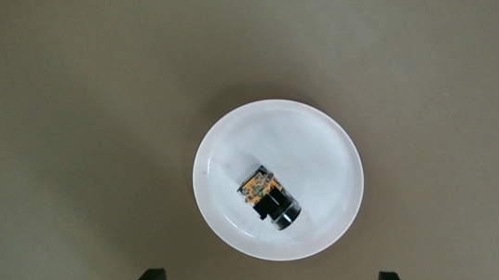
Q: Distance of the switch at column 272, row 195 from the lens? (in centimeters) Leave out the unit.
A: 37.9
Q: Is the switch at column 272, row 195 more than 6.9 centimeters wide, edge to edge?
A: no
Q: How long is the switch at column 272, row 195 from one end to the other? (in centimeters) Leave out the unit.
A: 6.7
